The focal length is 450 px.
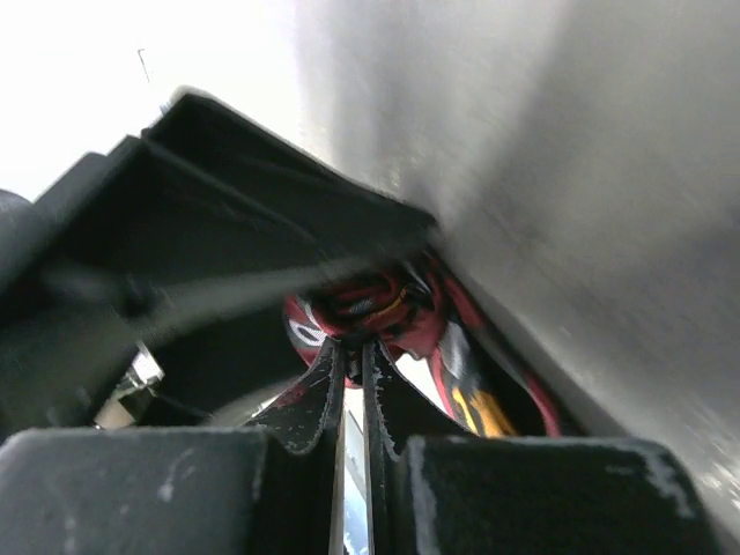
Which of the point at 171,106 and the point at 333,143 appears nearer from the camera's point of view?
the point at 171,106

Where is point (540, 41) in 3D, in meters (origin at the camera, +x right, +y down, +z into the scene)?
(0.030, -0.043, 0.080)

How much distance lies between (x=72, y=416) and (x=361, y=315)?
0.270 ft

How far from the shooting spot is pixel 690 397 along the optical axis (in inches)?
3.19

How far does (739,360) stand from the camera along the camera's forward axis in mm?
71

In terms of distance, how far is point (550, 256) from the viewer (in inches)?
3.88

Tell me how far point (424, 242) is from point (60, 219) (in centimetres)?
9.1

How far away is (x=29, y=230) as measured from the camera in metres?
0.09

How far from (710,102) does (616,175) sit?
0.02m

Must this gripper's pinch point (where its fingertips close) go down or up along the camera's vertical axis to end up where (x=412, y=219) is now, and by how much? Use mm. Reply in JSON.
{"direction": "up", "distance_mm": 38}

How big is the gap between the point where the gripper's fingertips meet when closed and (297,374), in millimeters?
28

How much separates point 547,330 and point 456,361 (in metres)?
0.04

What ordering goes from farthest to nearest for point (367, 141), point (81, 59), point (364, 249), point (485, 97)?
point (81, 59) → point (367, 141) → point (364, 249) → point (485, 97)

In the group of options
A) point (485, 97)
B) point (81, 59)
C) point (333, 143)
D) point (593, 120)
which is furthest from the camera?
point (81, 59)

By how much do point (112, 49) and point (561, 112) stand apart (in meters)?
0.77

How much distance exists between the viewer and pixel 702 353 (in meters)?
0.08

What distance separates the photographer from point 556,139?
3.36 inches

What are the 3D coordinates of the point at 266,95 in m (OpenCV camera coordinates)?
(-0.052, -0.094, 0.227)

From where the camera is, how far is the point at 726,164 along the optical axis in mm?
62

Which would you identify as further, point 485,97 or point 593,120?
point 485,97

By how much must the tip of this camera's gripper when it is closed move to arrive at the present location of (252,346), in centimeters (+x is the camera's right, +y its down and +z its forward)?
(-3.9, 0.3, 1.6)

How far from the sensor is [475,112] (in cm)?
10.2

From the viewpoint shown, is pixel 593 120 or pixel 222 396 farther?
pixel 222 396

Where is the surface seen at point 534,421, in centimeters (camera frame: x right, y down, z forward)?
(4.5, 3.8, 12.4)

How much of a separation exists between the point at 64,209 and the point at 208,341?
77mm

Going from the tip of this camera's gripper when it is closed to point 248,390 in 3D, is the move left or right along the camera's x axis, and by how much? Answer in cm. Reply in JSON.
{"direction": "left", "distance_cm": 3.9}

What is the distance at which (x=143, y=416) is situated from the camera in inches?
5.84
